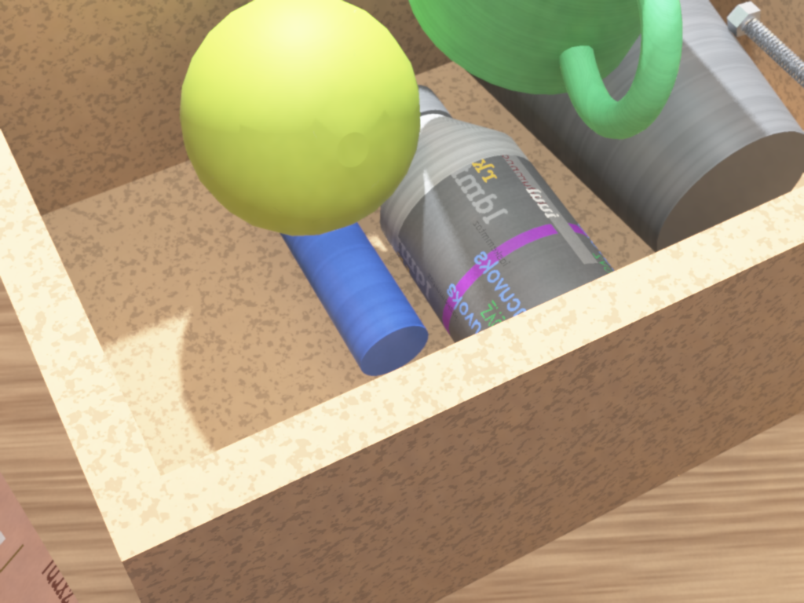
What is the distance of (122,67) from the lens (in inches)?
15.07

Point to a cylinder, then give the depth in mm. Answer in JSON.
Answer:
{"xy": [360, 298], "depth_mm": 371}

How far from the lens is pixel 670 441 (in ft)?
1.106

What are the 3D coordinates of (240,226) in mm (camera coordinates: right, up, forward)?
(-57, 26, 416)

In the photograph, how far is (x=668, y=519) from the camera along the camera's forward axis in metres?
0.361

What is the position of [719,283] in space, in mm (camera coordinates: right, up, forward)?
(71, 4, 264)

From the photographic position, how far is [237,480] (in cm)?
23.4

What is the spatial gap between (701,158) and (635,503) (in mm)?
107

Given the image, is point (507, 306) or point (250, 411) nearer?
point (507, 306)

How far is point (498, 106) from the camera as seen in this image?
45.1 centimetres

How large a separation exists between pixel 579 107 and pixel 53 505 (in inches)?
7.72

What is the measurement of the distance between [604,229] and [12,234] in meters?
0.221

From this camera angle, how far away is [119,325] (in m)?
0.392

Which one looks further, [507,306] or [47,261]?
[507,306]

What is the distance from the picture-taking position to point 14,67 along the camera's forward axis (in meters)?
0.362

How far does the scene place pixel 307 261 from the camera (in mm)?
386

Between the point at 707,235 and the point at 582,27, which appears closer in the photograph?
the point at 707,235

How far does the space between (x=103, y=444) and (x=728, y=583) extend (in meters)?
0.200
